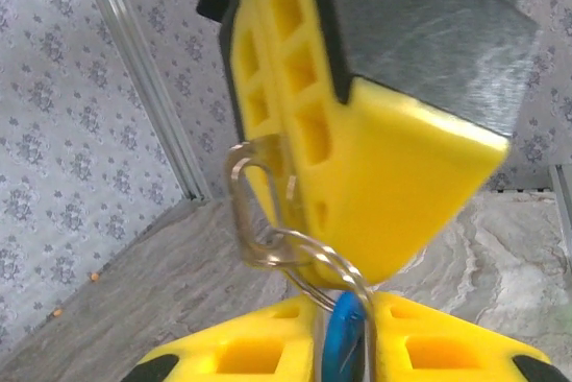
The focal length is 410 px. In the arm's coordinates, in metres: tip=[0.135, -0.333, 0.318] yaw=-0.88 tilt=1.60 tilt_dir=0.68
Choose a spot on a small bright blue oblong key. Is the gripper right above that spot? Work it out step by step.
Small bright blue oblong key: at (344, 356)
Where the gripper would land: (344, 315)
Error right in the image ≈ 0.001 m
Error up in the image ≈ -0.016 m
Image right, in the arm's axes = (cos(yaw), sin(yaw)) = (cos(-0.88), sin(-0.88)) = (0.637, -0.771)
Image up, in the arm's axes = (-sin(yaw), cos(yaw)) = (0.771, 0.637)
Move = error right × image right + error up × image up = 0.001 × (0.637, -0.771) + (-0.016) × (0.771, 0.637) = (-0.012, -0.011) m
Target = tip + move = (0.135, -0.333) + (-0.012, -0.011) = (0.123, -0.344) m
Distance to move = √((-0.012)² + (-0.011)²) = 0.016 m
Lined up (within 0.02 m)? 0.016 < 0.02, so yes
